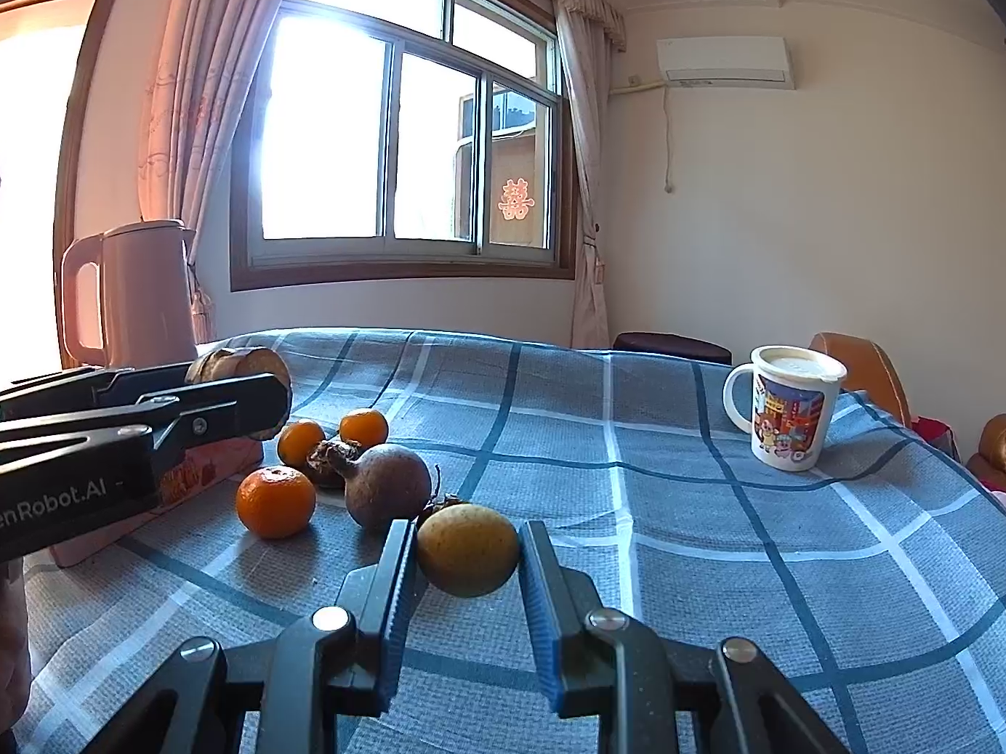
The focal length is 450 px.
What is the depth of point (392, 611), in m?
0.083
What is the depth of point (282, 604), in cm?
18.6
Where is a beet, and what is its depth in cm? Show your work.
Position in the image: (387, 480)
Endpoints: (345, 491), (425, 464)
Apparent size = sqrt((425 - 345)**2 + (491 - 464)**2) = 84 px
True size ~ 4.6 cm
Depth = focal length * true size / apparent size = 450 * 4.6 / 84 = 24.6 cm
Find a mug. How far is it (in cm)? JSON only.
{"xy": [795, 381], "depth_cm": 29.8}
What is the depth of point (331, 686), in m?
0.063
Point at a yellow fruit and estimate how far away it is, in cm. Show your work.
Position in the image: (468, 548)
Endpoints: (468, 504), (468, 596)
Apparent size = 596 - 504 = 92 px
True size ~ 2.4 cm
Depth = focal length * true size / apparent size = 450 * 2.4 / 92 = 11.7 cm
